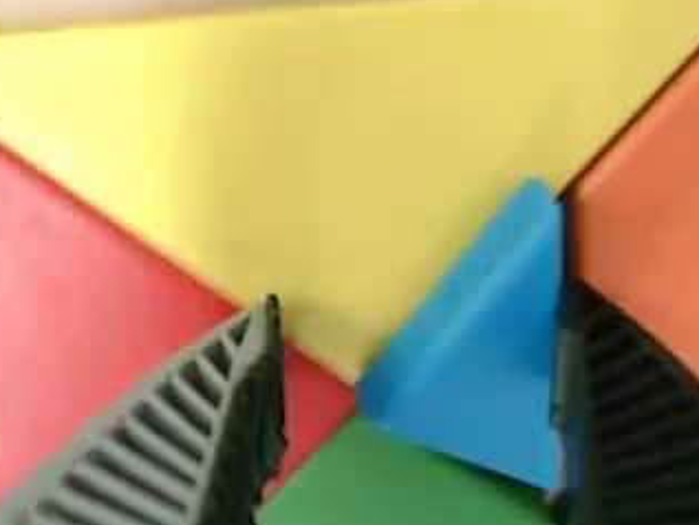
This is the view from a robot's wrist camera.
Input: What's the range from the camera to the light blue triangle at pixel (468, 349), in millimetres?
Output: roughly 114 mm
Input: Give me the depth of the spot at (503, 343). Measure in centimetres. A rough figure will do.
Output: roughly 11 cm
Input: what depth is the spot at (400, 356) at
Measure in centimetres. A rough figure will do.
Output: roughly 12 cm
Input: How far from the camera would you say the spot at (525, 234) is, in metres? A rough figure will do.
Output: roughly 0.11 m
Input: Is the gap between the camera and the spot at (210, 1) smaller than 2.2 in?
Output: no
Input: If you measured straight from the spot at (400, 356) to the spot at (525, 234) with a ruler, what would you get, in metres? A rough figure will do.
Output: roughly 0.02 m
